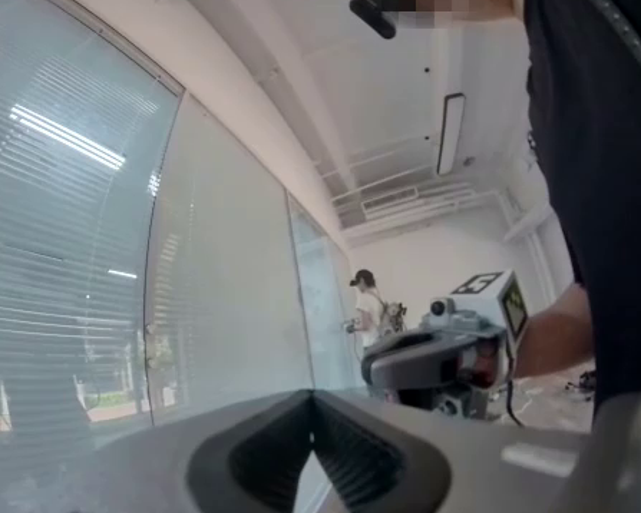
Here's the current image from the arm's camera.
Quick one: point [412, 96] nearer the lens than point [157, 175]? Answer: no
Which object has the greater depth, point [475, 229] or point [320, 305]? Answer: point [475, 229]
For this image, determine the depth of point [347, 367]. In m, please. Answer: 1.92
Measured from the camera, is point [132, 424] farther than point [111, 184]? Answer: no
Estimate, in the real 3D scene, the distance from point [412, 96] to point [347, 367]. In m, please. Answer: 2.99
